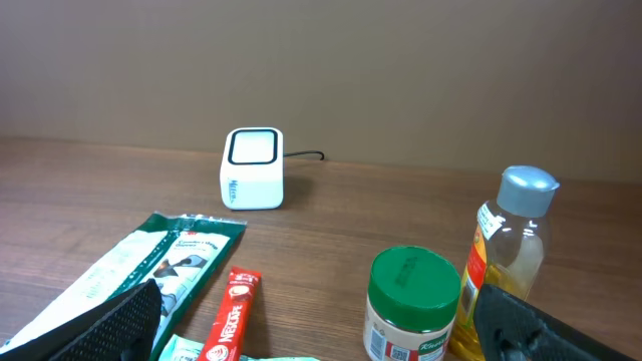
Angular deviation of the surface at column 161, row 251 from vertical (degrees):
84
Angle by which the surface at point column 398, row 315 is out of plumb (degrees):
3
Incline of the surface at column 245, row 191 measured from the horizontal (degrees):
87
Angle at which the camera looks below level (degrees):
28
